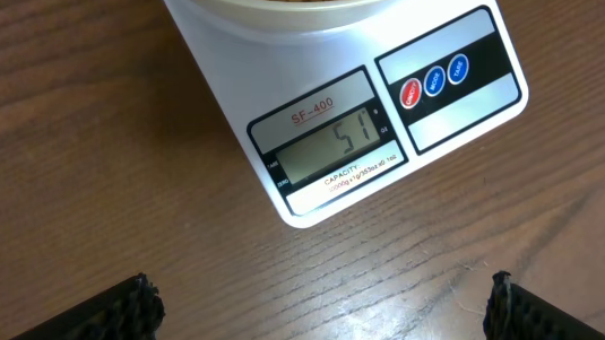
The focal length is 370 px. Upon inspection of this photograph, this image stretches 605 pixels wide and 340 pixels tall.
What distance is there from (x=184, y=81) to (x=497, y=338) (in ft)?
0.599

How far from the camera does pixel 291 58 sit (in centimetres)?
18.1

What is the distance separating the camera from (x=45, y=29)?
0.198 m

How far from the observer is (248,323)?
0.671ft

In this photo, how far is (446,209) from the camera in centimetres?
20.9

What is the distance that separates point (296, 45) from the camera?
180 millimetres

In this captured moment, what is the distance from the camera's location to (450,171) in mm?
208

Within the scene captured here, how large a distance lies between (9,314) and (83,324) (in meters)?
0.170

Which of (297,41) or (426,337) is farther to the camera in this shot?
(426,337)

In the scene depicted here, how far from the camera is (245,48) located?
0.589ft

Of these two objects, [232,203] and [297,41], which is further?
[232,203]

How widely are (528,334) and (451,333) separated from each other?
148mm

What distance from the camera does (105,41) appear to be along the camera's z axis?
19.9 centimetres

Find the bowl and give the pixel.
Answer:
(300,1)

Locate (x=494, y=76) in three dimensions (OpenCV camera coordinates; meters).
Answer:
(0.103, -0.050, 0.189)

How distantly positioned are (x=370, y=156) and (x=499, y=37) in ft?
0.310

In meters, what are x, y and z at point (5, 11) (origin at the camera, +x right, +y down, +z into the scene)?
(-0.152, -0.081, 0.197)
